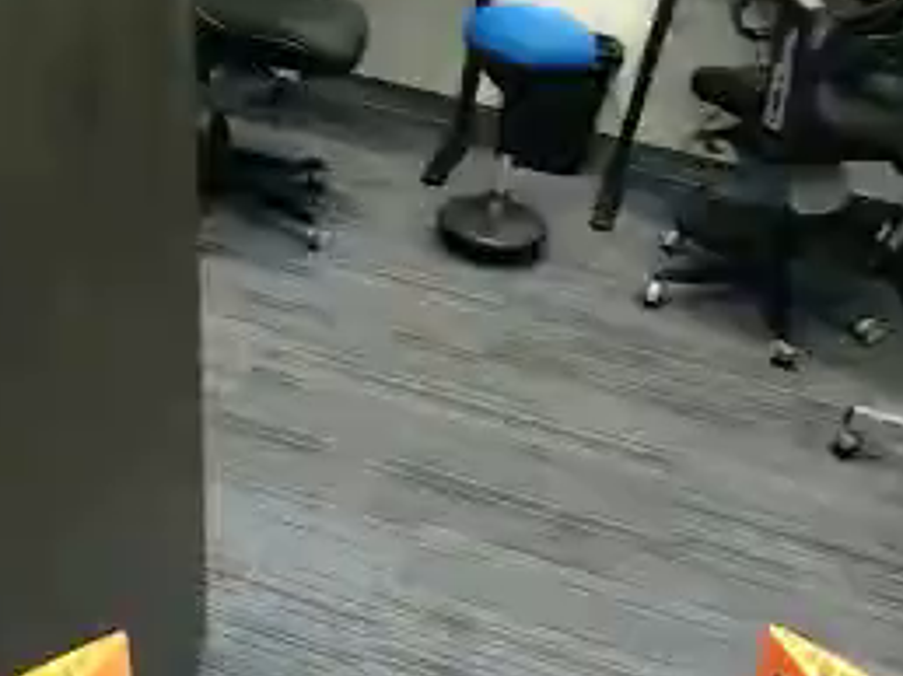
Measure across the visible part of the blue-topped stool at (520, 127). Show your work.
Physical span ~ 58.9 cm
Endpoints: (501, 259), (539, 7)
Apparent span = sqrt((539 - 501)**2 + (259 - 7)**2) = 255 px
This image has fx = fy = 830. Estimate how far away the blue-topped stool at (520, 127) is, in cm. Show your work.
Distance = focal length * physical span / apparent span = 830 * 58.9 / 255 = 191.7 cm
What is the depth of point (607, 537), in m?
1.496
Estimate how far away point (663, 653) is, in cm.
131.1
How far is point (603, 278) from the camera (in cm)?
228.4
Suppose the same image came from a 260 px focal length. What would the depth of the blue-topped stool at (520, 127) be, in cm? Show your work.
Distance = focal length * physical span / apparent span = 260 * 58.9 / 255 = 60.1 cm
